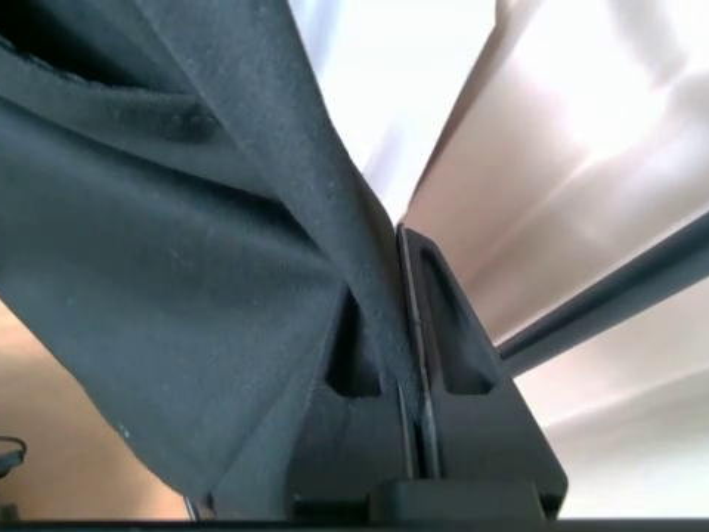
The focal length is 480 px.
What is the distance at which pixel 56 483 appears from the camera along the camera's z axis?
921mm

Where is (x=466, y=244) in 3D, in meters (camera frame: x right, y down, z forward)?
(0.136, -0.026, 0.588)

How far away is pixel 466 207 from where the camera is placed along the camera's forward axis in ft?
1.82

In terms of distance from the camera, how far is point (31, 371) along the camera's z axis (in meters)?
1.00

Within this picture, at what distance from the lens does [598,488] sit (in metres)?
0.56

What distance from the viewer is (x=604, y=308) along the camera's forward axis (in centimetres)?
21.9

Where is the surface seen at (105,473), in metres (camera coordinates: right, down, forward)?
(-0.508, 0.423, 0.964)

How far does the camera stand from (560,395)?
554 mm

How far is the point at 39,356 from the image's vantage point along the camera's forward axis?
1.02 m

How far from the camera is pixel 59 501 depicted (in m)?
0.91

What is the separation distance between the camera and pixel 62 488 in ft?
3.02
